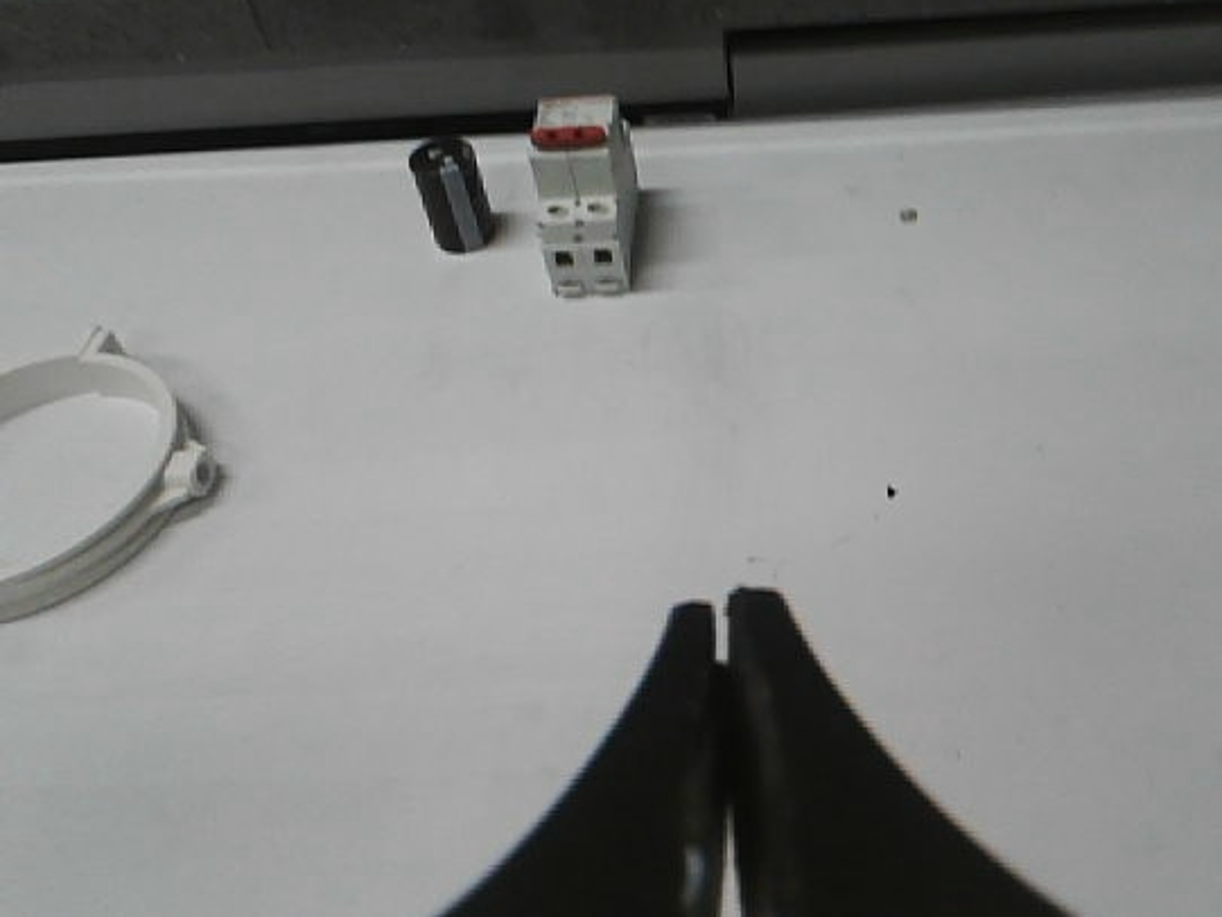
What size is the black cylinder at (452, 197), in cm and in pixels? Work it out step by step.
Physical span ≈ 5.2 cm
Edge pixels: (437, 141), (467, 252)
Span in pixels = √((467 − 437)² + (252 − 141)²) = 115 px
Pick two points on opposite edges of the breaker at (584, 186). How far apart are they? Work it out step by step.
Physical span ≈ 8.6 cm
Edge pixels: (574, 97), (598, 292)
Span in pixels = √((598 − 574)² + (292 − 97)²) = 196 px
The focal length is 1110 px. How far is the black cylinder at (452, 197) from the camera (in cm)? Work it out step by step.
Distance from the camera = focal length × physical span / span in pixels = 1110 × 5.2 / 115 = 50.2 cm
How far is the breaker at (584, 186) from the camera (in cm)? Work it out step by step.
Distance from the camera = focal length × physical span / span in pixels = 1110 × 8.6 / 196 = 48.7 cm
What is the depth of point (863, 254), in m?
0.511
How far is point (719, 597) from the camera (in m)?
0.384
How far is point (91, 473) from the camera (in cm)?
44.7
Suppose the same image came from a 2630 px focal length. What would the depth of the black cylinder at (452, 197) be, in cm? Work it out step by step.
Distance from the camera = focal length × physical span / span in pixels = 2630 × 5.2 / 115 = 118.9 cm
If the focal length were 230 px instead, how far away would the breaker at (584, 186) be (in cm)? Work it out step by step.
Distance from the camera = focal length × physical span / span in pixels = 230 × 8.6 / 196 = 10.1 cm
